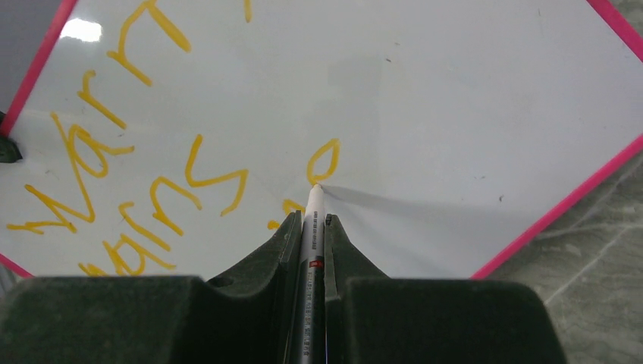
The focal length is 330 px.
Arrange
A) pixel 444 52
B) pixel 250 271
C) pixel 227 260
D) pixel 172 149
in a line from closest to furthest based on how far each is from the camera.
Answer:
1. pixel 250 271
2. pixel 444 52
3. pixel 172 149
4. pixel 227 260

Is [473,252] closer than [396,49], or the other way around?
[396,49]

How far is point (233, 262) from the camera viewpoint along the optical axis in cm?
20.4

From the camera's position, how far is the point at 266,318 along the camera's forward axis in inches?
2.43

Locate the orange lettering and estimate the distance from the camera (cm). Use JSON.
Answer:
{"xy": [83, 152], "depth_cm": 18.9}

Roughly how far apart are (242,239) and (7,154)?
14.5 cm

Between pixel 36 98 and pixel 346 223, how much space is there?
18.9 centimetres

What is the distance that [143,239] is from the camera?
0.204 meters

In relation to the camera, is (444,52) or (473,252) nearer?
(444,52)

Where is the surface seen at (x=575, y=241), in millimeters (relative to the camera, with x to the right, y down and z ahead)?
(161, 40, 212)

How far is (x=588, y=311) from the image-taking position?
0.653ft

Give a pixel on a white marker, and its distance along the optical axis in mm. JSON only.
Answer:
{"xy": [312, 243], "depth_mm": 116}

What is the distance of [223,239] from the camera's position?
0.199 metres

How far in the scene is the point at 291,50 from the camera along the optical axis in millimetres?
161

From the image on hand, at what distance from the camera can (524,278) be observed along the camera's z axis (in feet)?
0.716

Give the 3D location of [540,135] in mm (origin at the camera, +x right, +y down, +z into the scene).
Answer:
(107, -23, 164)

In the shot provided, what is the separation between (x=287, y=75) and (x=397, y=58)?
55 mm

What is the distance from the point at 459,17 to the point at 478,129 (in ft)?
0.176

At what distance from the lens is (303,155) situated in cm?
17.9
